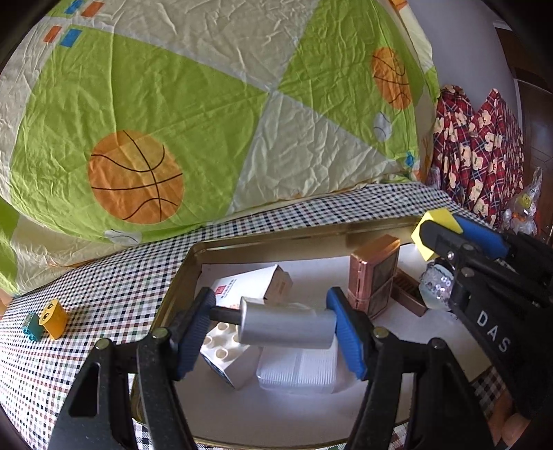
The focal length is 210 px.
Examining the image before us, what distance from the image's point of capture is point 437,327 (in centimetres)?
13.5

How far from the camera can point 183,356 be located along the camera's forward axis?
6.7 cm

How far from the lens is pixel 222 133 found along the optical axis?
11.24 inches

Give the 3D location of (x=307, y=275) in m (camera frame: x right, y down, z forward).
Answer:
(0.042, 0.042, 0.229)

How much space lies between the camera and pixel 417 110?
0.41 m

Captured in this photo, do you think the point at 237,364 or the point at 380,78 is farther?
the point at 380,78

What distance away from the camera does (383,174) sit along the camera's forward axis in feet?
1.39

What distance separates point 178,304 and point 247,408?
0.11 meters

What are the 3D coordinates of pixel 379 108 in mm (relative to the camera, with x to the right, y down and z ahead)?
(234, -274, 348)

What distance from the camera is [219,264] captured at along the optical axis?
24.7 cm

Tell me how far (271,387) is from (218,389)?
0.140 ft

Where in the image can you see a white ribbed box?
[301, 370]

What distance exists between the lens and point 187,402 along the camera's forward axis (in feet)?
0.39

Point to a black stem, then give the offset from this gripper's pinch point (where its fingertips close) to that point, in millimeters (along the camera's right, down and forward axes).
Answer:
(225,314), offset (-23, 6, -27)

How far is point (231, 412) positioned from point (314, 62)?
47.0 cm

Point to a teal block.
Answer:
(32, 325)

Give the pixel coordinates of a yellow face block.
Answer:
(54,318)

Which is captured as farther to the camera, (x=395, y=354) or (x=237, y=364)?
(x=237, y=364)

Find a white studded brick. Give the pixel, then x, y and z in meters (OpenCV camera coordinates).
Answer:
(228, 357), at (-0.026, 0.074, 0.114)

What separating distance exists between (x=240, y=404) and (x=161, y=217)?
0.29m

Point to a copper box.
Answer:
[375, 277]

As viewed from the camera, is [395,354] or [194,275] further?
[194,275]

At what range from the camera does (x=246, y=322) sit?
0.09 metres
